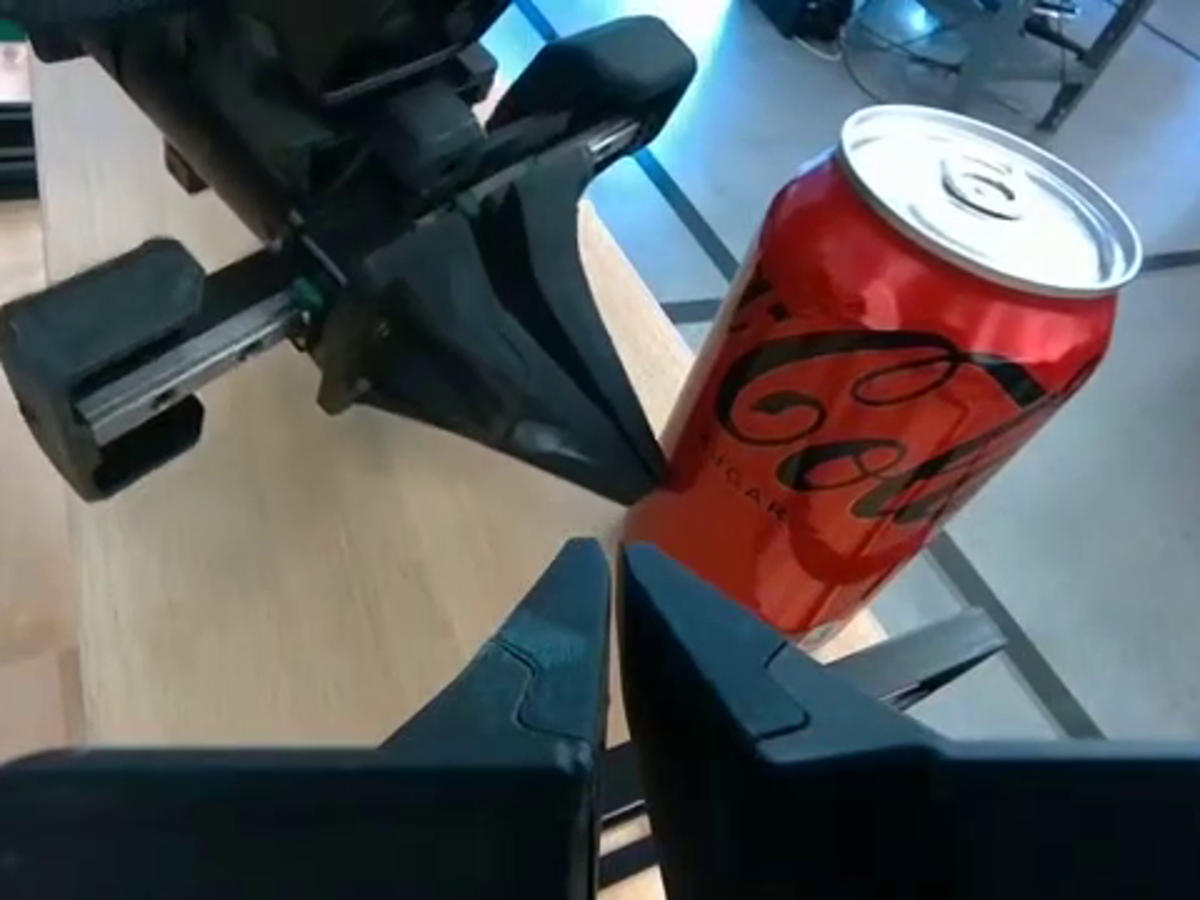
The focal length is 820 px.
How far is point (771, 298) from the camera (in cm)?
14.6
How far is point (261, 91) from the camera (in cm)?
17.1
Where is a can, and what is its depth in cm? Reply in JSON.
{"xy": [908, 338], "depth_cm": 13.2}
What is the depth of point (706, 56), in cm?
281.2
